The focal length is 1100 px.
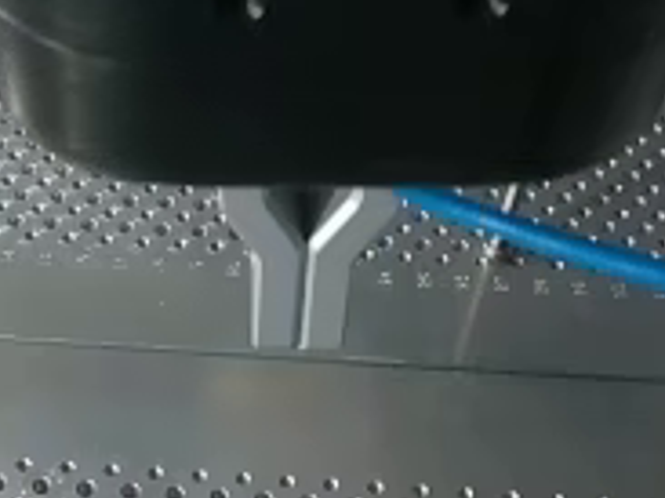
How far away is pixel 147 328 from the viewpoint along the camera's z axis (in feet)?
1.788

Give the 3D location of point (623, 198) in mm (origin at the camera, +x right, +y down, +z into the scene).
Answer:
(161, -28, 639)

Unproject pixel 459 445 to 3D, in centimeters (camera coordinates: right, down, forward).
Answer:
(5.9, 9.1, 51.9)

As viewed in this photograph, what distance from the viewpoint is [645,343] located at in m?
0.571

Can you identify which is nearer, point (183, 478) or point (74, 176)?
point (183, 478)

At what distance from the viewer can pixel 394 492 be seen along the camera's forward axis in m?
0.499

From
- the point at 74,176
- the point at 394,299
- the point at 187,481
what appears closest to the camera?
the point at 187,481

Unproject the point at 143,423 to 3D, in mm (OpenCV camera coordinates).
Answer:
(-88, 82, 508)

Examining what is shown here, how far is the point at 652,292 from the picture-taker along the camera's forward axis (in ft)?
1.948

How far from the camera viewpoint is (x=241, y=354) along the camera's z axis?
541 mm

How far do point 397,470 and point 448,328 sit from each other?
3.49 inches

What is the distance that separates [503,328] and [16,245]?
25.7 centimetres

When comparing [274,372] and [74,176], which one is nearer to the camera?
[274,372]

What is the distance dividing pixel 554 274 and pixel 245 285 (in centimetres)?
16.3

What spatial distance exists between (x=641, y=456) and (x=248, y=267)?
8.30 inches

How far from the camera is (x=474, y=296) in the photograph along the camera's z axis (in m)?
0.581

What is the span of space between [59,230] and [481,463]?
0.818 ft

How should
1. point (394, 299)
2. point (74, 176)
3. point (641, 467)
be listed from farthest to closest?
point (74, 176)
point (394, 299)
point (641, 467)

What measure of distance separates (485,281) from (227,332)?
0.139 metres

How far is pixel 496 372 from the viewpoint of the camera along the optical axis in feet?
1.802

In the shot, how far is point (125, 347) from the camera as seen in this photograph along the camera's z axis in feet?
1.757

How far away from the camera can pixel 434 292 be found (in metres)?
0.580
